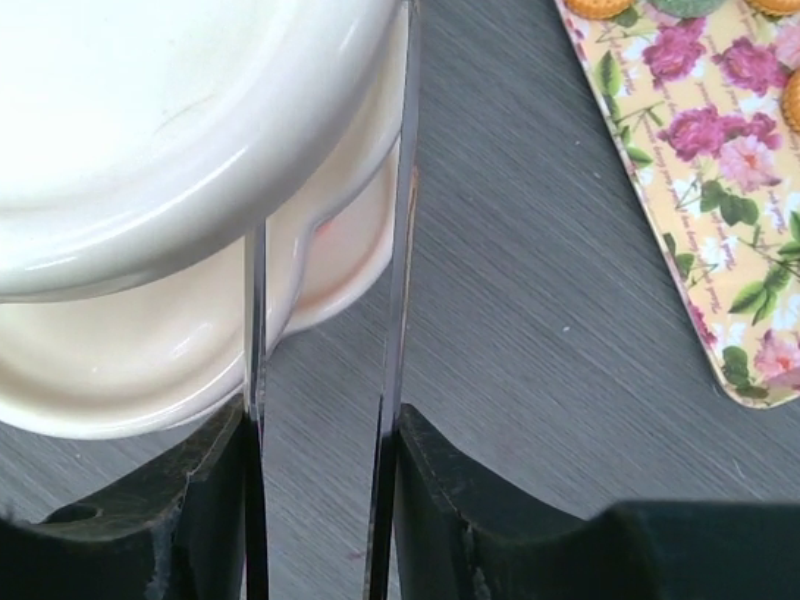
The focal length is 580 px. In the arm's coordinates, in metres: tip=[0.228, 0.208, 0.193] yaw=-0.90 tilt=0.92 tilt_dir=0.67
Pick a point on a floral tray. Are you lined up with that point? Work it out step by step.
Floral tray: pixel (687, 90)
Going straight down, the gripper lands at: (325, 389)
Gap right in the picture ~ 0.206 m
Gap up in the picture ~ 0.173 m
Picture right, in the arm's axes = (cos(yaw), sin(yaw)) = (cos(-0.90), sin(-0.90)) = (0.622, -0.783)
Picture up, in the arm's axes = (-sin(yaw), cos(yaw)) = (0.783, 0.622)
Move = gap right * picture right + gap up * picture up = 0.206 * (0.622, -0.783) + 0.173 * (0.783, 0.622) = (0.264, -0.054) m
Target = tip + move = (0.228, 0.208) + (0.264, -0.054) = (0.492, 0.154) m
Length of the move = sqrt(0.264**2 + (-0.054)**2) = 0.269 m
Lined up (within 0.02 m)? 0.269 >= 0.02, so no
